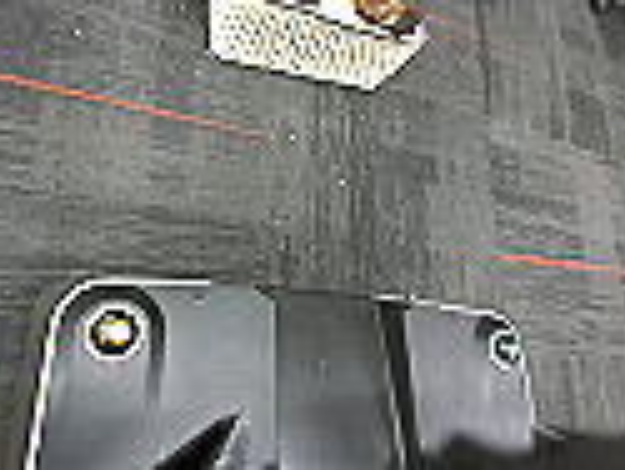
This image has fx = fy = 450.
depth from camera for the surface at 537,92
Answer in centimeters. About 137.7 centimeters.
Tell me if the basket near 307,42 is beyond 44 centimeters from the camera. Yes.
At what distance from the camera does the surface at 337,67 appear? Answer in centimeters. About 93.0 centimeters.
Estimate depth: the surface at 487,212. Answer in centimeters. About 115.5 centimeters.
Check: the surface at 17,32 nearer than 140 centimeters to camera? Yes.
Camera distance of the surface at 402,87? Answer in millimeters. About 1102 millimeters.
